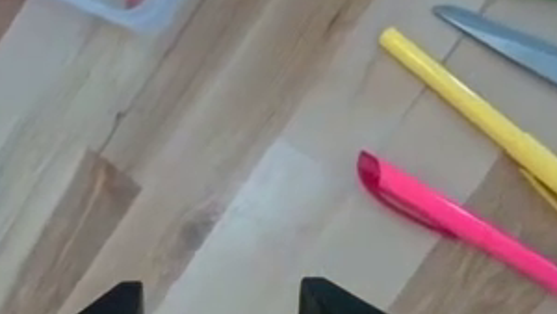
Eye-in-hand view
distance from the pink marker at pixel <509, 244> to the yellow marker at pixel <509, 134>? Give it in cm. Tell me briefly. Roughly 4.6 centimetres in a straight line.
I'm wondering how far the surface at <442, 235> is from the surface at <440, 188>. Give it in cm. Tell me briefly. I'd say 2.1 centimetres.
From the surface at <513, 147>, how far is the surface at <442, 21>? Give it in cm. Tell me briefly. Looks like 6.7 centimetres.
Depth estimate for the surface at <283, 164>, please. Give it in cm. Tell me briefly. Roughly 29.6 centimetres.
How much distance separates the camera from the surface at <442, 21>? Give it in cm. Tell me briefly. 29.9 centimetres, roughly.
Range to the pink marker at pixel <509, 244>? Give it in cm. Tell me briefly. Estimated at 26.6 centimetres.
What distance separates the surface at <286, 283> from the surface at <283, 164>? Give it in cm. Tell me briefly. I get 5.7 centimetres.
